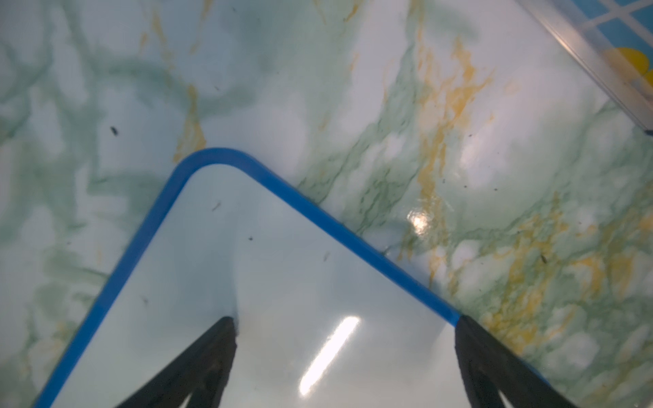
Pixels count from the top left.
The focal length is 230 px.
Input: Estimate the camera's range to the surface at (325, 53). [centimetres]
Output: 8.5
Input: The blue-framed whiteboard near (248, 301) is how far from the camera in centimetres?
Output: 9.9
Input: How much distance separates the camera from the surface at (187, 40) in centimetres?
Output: 8.2
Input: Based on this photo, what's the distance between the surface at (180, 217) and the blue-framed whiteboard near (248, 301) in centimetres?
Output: 4.3
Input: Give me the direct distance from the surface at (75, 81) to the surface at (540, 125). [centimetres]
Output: 17.8
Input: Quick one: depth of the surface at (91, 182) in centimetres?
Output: 8.8
